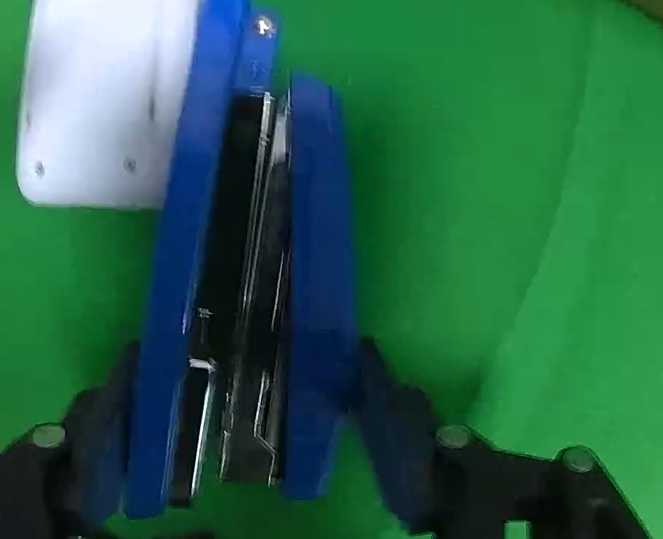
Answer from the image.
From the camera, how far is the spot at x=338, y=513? It's roughly 5.3 in from the lens.
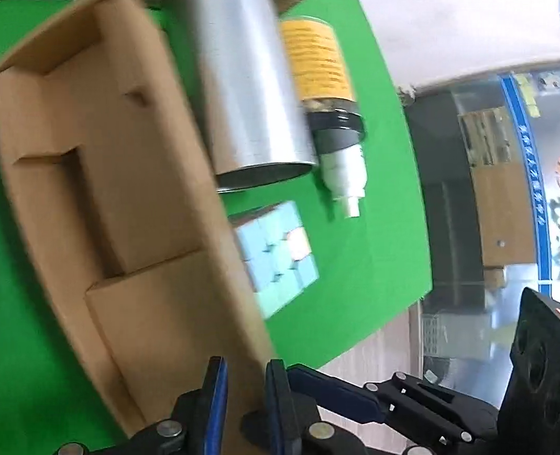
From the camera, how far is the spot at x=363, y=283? It's roughly 15.1 in from the lens.
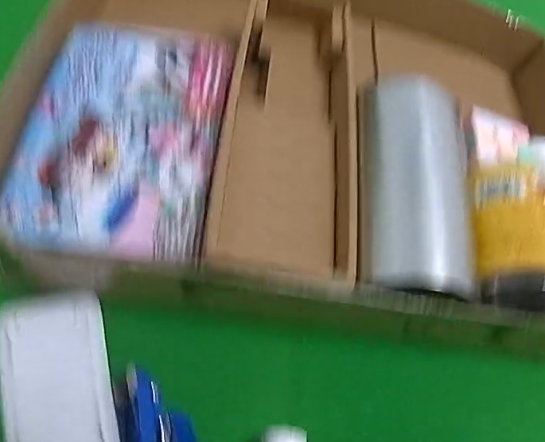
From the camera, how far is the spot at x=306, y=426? It's roughly 11.0 in from the lens.
